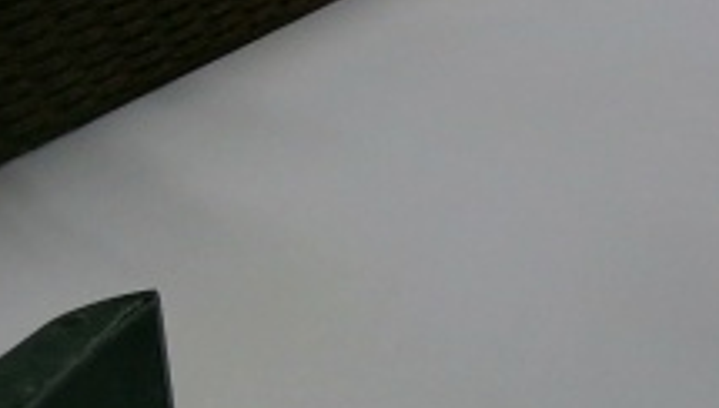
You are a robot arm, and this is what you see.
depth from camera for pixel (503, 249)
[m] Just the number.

0.249

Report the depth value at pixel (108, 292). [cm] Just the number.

29.7

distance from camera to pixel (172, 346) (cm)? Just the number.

25.5

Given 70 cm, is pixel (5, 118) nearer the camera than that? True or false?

True

